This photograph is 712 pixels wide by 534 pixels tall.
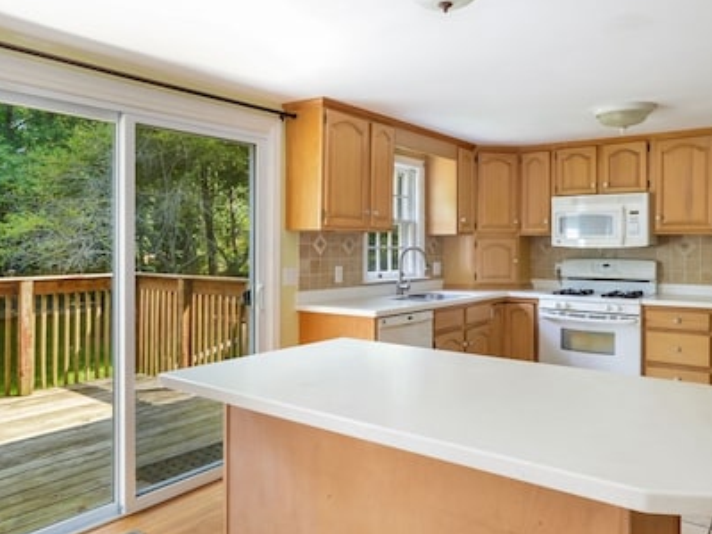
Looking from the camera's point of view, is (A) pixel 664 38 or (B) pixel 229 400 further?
(A) pixel 664 38

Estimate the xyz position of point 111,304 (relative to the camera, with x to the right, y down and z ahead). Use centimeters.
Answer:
(-117, 18, 286)

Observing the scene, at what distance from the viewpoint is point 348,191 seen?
12.0 ft

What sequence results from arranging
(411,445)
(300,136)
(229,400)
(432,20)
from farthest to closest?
(300,136) > (432,20) > (229,400) > (411,445)

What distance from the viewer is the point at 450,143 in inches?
189

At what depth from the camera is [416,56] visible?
8.66ft

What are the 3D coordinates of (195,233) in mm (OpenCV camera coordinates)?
(-871, -188, 3218)

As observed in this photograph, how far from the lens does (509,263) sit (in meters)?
5.30

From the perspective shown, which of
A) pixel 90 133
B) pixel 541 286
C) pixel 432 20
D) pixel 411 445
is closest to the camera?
pixel 411 445

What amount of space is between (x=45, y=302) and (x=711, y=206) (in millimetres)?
4387

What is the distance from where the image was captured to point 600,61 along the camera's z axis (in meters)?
2.70

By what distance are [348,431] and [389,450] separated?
0.91 feet

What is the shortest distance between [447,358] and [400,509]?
615mm

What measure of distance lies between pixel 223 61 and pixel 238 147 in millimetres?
739

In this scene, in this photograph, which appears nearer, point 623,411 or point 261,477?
point 623,411

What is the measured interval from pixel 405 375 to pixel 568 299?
10.2 feet

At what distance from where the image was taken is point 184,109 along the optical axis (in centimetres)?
302

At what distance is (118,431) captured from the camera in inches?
114

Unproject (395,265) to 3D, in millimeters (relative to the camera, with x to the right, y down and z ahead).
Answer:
(324, -20, 4822)

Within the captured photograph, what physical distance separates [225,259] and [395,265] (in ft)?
5.85

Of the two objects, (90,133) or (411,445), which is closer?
(411,445)

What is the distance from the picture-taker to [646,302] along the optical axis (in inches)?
168

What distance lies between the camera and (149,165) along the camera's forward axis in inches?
117
